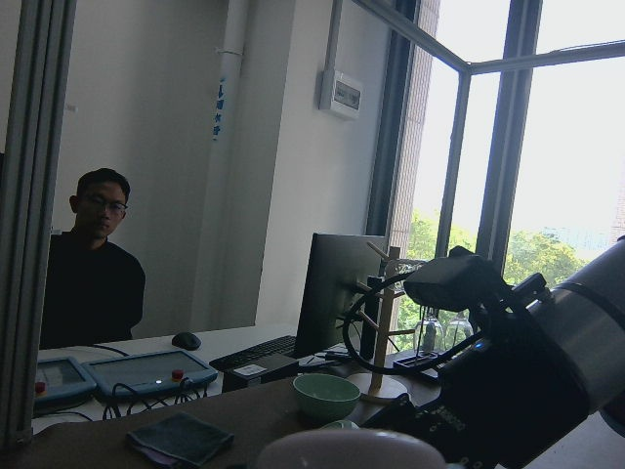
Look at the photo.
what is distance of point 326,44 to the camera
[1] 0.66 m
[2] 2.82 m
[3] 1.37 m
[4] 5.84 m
[2] 2.82 m
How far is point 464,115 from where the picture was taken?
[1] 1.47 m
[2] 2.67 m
[1] 1.47 m
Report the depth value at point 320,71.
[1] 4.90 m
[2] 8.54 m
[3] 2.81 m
[3] 2.81 m
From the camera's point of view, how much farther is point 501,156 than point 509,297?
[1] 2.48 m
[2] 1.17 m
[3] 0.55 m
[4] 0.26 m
[1] 2.48 m
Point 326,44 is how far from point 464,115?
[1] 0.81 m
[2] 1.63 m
[2] 1.63 m
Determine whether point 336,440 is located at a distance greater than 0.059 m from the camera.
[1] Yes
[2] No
[1] Yes
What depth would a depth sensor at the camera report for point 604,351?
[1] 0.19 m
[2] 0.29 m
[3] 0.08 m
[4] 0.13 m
[2] 0.29 m
